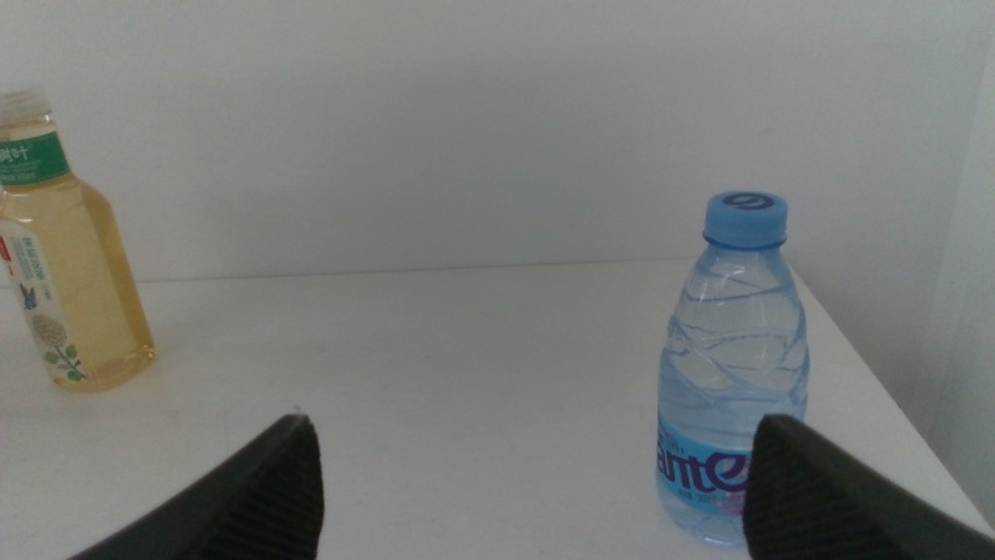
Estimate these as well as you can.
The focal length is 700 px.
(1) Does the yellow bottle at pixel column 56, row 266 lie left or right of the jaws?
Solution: left
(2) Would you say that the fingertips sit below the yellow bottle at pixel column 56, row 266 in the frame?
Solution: yes
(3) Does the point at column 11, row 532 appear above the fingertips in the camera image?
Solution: no
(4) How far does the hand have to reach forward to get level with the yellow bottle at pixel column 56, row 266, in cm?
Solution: 33.0
